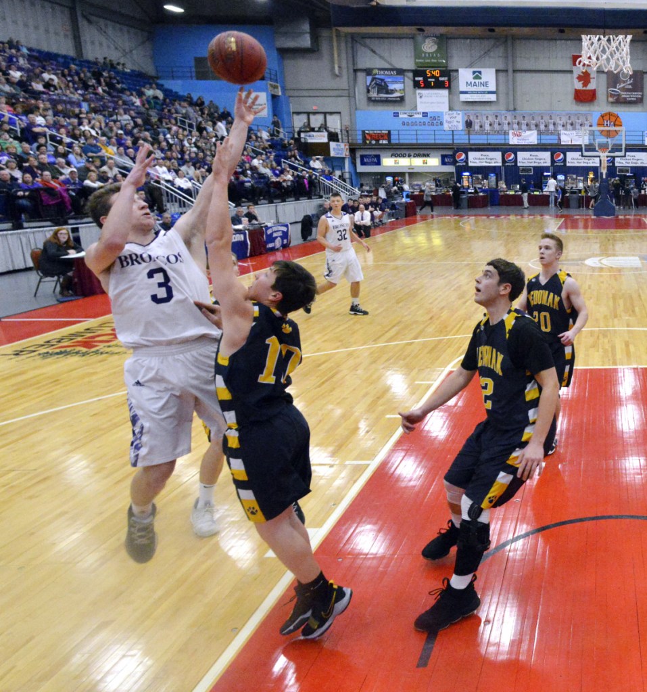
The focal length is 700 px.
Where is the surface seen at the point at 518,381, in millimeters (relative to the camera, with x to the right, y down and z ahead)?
(924, 170, 3338)

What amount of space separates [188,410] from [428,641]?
5.51 feet

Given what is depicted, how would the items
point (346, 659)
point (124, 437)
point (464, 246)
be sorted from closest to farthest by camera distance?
point (346, 659) < point (124, 437) < point (464, 246)

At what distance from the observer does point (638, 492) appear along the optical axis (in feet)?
15.1

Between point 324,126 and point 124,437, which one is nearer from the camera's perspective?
point 124,437

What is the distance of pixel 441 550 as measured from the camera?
387cm

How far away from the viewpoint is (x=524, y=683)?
2.88 m

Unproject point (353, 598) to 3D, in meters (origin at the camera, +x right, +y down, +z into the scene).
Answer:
(0.15, 1.28, 3.56)

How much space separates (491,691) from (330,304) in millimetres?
9646

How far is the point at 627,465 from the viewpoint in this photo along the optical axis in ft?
16.6

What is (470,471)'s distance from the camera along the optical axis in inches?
138

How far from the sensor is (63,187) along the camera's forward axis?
51.3 ft

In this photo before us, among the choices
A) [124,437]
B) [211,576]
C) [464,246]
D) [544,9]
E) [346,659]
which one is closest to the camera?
[346,659]

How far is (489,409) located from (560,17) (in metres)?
36.7

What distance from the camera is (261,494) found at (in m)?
2.99

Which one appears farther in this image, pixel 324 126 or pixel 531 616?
pixel 324 126

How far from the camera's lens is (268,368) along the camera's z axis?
9.86 feet

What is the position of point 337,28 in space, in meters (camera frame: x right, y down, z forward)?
(0.68, -15.91, 35.22)

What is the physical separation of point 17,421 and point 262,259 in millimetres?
11913

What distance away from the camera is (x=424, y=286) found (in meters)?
13.4

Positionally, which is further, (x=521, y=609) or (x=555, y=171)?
(x=555, y=171)

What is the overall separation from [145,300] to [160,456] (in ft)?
2.69

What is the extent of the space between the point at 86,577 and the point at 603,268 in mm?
13128
